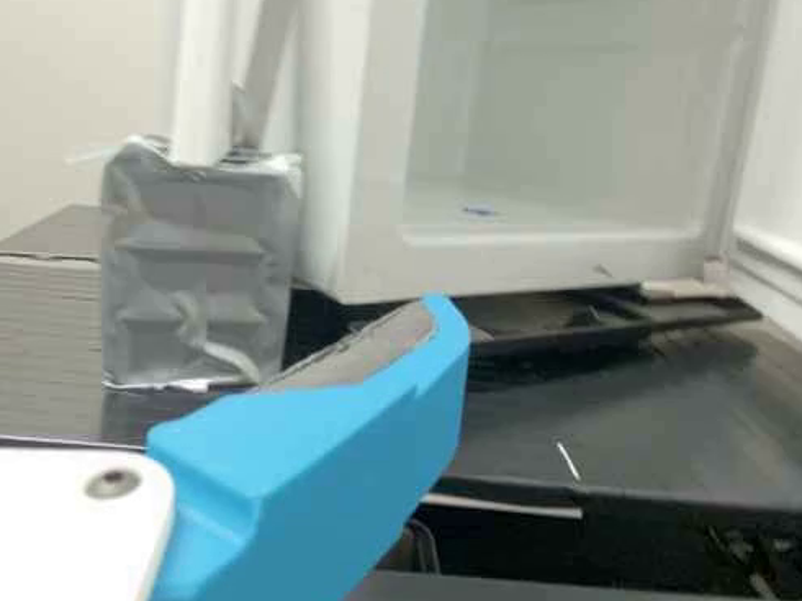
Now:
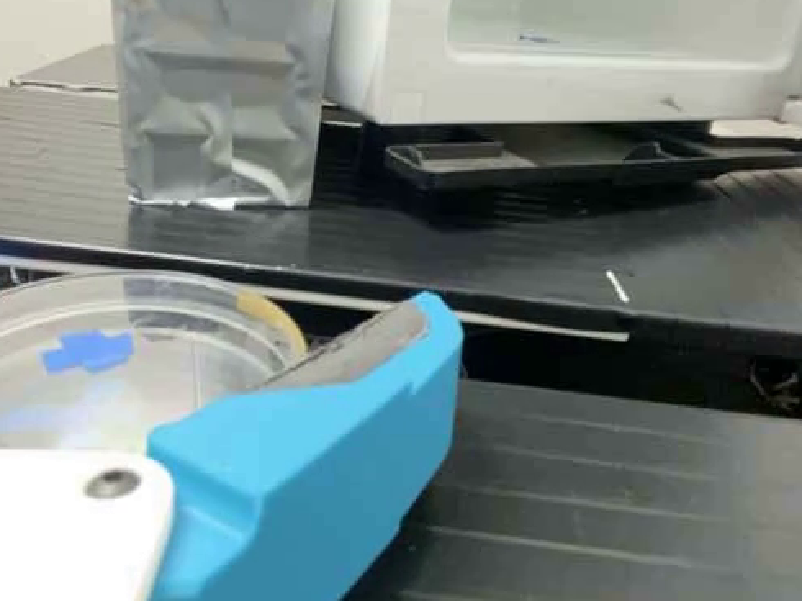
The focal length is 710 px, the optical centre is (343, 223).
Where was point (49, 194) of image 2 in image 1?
[26, 381]
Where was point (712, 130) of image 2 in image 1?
[643, 289]
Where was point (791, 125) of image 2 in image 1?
[713, 285]
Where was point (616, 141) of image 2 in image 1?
[558, 305]
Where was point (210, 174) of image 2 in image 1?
[184, 357]
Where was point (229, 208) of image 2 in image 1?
[203, 389]
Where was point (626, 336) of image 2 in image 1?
[579, 512]
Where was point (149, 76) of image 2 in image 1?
[130, 269]
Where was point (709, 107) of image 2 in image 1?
[637, 271]
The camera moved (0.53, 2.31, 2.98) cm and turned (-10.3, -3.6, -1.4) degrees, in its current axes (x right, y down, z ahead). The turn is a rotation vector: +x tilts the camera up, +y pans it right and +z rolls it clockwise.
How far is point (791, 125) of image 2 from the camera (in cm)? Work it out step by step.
In image 1: (713, 285)
Lens distortion: too large to triangulate
Depth ≈ 47.2 cm
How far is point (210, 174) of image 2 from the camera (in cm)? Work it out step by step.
In image 1: (184, 357)
Lens distortion: small
Corrected for the turn = (184, 357) rotated by (10.3, 3.6, 1.4) degrees = (231, 224)
Parallax in y = 224 - 174 = 50 px
Pixels from centre = 224 - 223 = 1 px
Depth = (focal length * move down - pixels from centre * move ahead) / parallax = (710 * 2.31 - 1 * 2.98) / 50 = (1640.1 - 2.98) / 50 = 1637.12 / 50 = 32.7 cm
